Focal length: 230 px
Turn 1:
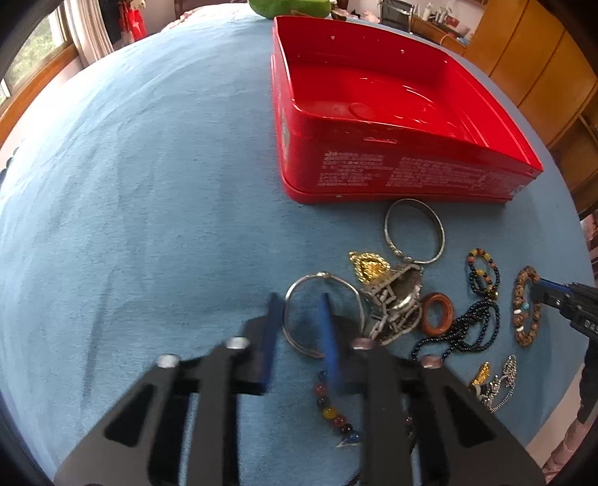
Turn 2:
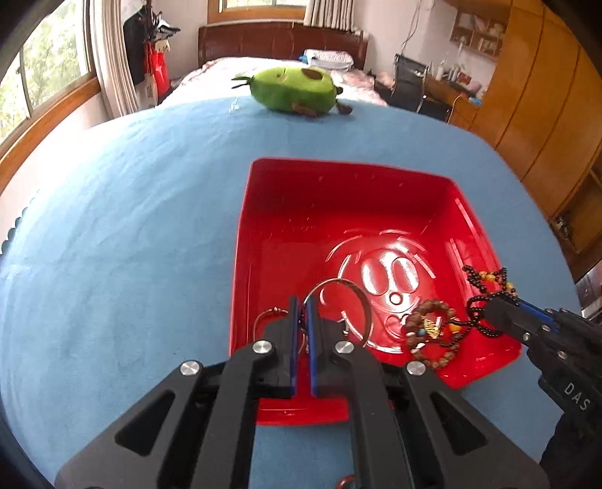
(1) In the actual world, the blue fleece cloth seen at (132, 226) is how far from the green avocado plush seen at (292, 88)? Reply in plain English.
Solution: About 37.0 cm, straight-line.
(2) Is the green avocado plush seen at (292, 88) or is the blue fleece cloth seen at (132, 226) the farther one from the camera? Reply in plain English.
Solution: The green avocado plush is more distant.
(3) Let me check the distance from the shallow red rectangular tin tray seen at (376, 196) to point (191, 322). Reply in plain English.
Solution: 24.6 cm or so.
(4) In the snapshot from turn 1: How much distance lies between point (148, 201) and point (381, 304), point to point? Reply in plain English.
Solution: Somewhere around 17.2 cm.
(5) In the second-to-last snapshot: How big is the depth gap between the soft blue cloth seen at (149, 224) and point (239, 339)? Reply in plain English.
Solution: Roughly 6.0 cm.
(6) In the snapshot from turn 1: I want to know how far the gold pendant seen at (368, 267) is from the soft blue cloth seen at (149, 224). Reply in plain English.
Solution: Roughly 15.1 cm in a straight line.
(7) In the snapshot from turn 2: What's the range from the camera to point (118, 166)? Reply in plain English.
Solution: Looks like 31.1 cm.
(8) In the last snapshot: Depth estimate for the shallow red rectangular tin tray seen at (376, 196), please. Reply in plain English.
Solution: The shallow red rectangular tin tray seen at (376, 196) sits about 26.8 cm away.
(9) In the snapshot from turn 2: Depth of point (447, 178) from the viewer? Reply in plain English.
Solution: About 24.2 cm.
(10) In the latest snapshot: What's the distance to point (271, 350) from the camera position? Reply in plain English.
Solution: About 7.5 cm.
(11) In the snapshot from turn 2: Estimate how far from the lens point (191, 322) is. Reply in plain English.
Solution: Estimated at 18.7 cm.
